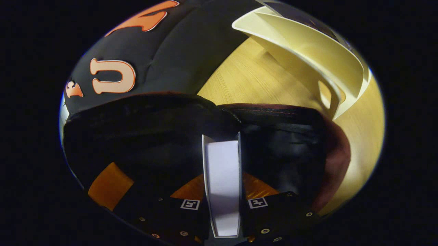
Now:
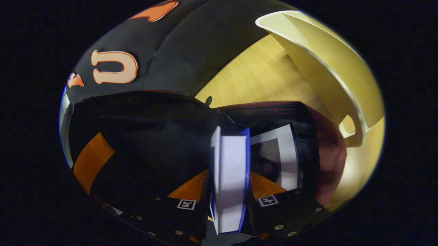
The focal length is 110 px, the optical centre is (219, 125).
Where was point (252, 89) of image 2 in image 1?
[242, 85]
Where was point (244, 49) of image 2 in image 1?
[231, 52]
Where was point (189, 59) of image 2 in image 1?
[182, 66]
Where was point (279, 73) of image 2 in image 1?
[263, 69]
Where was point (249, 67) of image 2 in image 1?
[237, 67]
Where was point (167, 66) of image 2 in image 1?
[162, 73]
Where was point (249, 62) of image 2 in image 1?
[237, 63]
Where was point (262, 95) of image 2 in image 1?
[251, 89]
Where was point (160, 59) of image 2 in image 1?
[156, 67]
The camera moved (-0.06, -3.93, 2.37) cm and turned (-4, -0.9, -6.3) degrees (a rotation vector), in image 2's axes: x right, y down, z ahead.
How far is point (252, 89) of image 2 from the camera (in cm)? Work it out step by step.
Match in image 1: (242, 85)
Lens distortion: too large to triangulate
Depth by eye ≈ 30.8 cm
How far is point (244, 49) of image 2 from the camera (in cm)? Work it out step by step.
Match in image 1: (231, 52)
Lens distortion: too large to triangulate
Depth by eye ≈ 35.2 cm
